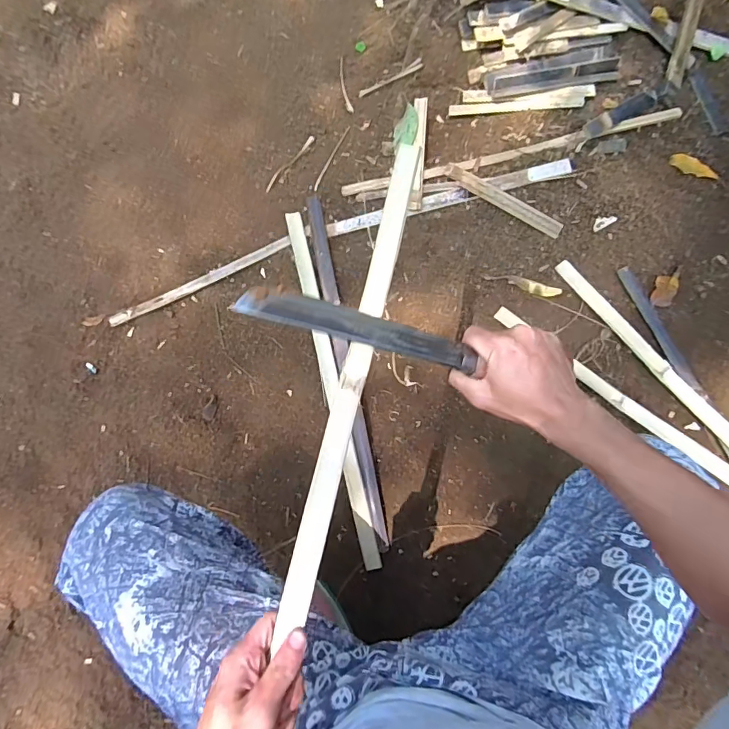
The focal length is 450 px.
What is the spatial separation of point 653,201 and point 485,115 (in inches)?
14.81

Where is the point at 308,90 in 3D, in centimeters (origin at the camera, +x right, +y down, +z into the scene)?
(-12.5, -61.3, 100.0)

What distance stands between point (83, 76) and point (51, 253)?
19.42 inches

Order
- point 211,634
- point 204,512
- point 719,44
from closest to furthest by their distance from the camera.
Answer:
point 211,634, point 204,512, point 719,44

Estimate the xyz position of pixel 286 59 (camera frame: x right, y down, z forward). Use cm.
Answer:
(-17.9, -70.0, 102.7)

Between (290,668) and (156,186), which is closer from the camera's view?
(290,668)

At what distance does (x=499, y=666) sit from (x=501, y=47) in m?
1.036

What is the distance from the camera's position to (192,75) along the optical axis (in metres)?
1.060

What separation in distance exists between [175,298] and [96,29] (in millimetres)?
808

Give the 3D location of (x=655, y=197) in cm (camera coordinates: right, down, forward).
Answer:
(57.8, -33.2, 90.1)

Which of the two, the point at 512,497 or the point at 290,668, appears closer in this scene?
the point at 290,668

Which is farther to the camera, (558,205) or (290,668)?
(558,205)

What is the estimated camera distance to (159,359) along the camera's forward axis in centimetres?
90.1

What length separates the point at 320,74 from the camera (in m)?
1.008

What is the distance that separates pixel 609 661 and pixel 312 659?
1.019 ft

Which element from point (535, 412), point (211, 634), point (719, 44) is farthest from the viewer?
point (719, 44)

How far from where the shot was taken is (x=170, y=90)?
1056 mm

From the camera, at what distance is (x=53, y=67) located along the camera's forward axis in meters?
1.133

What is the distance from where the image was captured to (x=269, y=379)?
879 millimetres

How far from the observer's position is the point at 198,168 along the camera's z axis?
1003mm

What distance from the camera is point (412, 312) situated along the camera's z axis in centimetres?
87.9

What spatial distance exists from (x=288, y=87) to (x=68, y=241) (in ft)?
1.964

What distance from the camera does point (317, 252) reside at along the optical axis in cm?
90.5
